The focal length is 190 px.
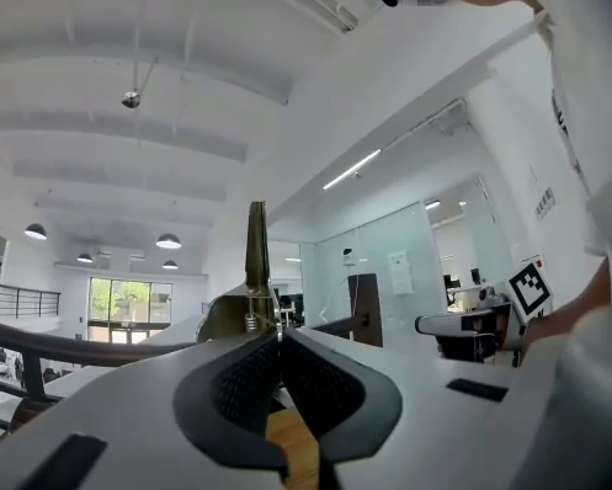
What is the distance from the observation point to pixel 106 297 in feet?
13.754

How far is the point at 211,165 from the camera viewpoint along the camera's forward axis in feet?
10.416

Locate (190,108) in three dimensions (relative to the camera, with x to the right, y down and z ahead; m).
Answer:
(-1.617, -1.997, 1.996)

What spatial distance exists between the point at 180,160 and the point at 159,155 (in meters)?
0.405

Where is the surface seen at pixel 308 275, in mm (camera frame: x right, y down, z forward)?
(60, 667, 4108)

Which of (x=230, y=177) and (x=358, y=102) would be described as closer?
(x=358, y=102)

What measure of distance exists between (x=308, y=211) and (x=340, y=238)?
1153 mm

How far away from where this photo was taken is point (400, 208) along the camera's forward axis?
298.2 centimetres

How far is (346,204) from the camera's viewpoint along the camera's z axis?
12.489ft

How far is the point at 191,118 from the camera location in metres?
2.161

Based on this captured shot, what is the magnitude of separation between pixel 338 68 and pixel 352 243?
290.2 cm

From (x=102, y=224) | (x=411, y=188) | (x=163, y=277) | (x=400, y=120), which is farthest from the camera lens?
(x=163, y=277)

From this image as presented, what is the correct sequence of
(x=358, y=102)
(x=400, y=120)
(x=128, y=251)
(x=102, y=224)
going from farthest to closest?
(x=128, y=251) > (x=102, y=224) > (x=358, y=102) > (x=400, y=120)

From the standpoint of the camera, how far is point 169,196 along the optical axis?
3.544 metres

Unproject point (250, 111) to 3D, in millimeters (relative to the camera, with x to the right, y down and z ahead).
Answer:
(-768, -1997, 2313)

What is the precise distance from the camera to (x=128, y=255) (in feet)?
13.547

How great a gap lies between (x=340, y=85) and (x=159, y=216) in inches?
197.26

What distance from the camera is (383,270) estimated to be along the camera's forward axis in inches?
126.32

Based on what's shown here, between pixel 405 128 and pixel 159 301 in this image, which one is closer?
pixel 405 128

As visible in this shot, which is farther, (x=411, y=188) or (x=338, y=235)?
(x=338, y=235)

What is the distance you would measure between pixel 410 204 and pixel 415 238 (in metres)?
0.540

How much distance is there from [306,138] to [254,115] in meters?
1.343

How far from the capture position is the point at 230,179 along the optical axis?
3.699 metres
